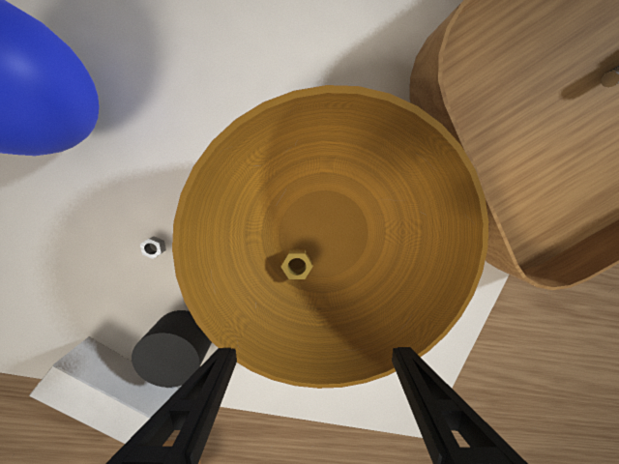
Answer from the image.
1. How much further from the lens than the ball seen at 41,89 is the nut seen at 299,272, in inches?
~3 inches
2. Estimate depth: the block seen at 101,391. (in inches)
~6 inches
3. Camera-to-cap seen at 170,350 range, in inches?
~6 inches
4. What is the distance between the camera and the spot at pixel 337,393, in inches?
~8 inches
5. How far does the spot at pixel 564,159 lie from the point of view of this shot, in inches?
~7 inches
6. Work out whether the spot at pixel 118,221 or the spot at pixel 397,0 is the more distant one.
The spot at pixel 118,221
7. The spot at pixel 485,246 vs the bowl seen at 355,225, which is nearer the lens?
The spot at pixel 485,246
